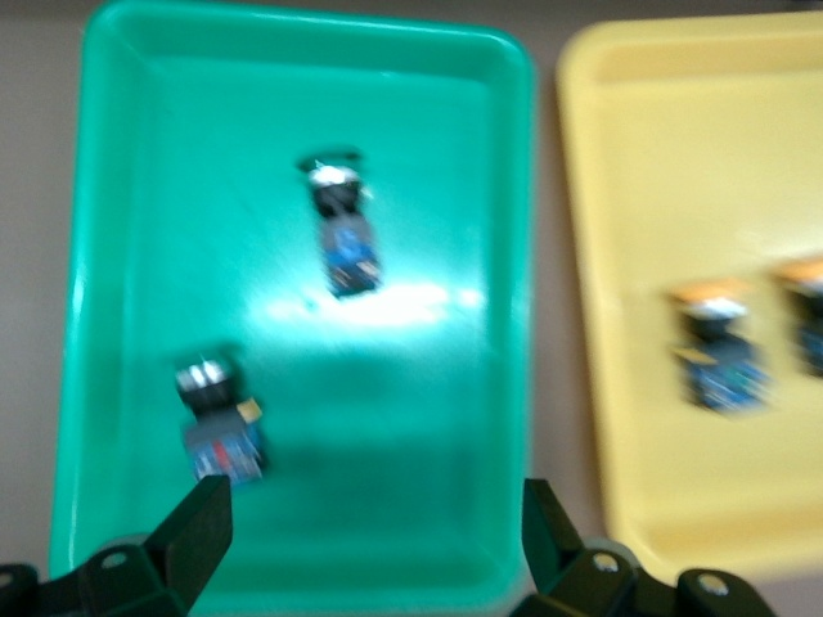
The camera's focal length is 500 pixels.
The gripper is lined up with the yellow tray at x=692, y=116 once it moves 19.6 cm right and 16.8 cm up.
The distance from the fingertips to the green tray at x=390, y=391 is 13.7 cm.
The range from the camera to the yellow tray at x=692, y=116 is 32.6 cm.
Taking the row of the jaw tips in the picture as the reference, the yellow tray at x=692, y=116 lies above it.
